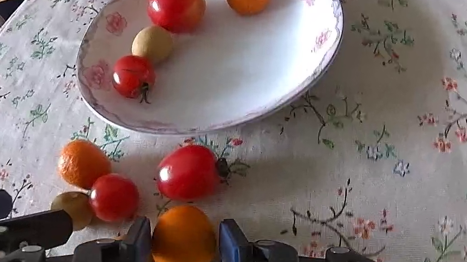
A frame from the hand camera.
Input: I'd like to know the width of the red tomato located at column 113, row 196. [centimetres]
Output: 3 centimetres
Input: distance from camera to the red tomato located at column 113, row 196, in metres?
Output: 0.18 metres
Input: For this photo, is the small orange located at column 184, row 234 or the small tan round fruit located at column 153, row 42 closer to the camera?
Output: the small orange
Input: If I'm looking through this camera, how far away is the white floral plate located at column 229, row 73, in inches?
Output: 9 inches
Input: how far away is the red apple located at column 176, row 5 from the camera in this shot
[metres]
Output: 0.22 metres
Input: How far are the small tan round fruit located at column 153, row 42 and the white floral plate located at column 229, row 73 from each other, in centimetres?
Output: 6 centimetres
